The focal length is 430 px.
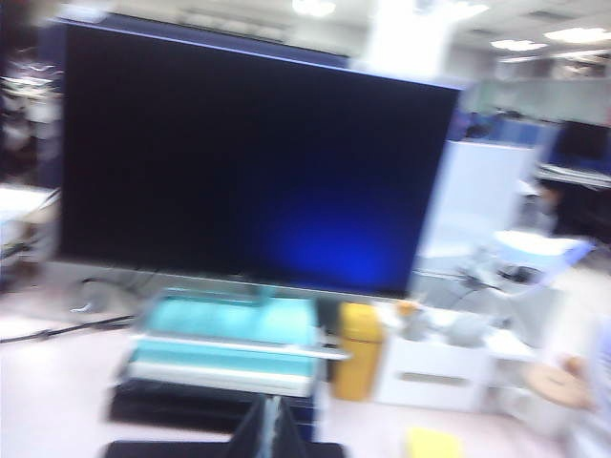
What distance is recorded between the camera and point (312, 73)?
21.38 inches

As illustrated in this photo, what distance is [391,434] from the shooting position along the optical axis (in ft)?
2.103

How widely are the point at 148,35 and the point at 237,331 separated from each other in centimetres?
41.4

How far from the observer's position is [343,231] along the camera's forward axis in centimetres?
61.6

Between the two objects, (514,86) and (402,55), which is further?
(514,86)

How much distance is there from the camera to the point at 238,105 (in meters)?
0.547

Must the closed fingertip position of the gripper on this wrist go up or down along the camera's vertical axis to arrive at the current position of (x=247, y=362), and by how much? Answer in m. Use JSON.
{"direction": "down", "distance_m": 0.146}

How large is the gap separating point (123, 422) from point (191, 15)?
5.140 m

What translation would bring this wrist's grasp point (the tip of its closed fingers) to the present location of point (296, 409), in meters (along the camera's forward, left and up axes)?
(0.500, 0.014, -0.208)

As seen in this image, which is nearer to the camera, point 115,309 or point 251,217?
point 251,217

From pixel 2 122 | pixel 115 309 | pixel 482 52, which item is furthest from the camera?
pixel 482 52

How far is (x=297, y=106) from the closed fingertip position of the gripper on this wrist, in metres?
0.500

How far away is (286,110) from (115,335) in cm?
50.3

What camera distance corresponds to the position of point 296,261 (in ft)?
2.048

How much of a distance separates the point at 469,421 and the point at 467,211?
44.0cm

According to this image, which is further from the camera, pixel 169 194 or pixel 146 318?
pixel 146 318

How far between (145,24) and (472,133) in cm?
510.6

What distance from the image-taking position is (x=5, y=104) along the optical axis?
282.4 cm

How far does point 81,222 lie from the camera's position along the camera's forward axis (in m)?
0.577

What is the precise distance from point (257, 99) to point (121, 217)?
238 mm

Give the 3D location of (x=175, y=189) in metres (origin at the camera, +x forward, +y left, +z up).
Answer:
(0.573, 0.183, 0.054)

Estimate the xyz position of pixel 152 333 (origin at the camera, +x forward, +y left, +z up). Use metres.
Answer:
(0.604, 0.224, -0.144)

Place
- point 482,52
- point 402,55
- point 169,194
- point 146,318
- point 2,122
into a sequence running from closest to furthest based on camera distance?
1. point 169,194
2. point 146,318
3. point 2,122
4. point 402,55
5. point 482,52

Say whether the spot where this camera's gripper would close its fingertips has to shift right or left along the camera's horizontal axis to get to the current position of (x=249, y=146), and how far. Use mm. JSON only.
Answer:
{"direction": "left", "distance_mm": 74}

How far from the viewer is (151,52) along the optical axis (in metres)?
0.520

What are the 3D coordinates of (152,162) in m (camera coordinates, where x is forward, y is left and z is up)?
(0.559, 0.208, 0.087)

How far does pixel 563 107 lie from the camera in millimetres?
5185
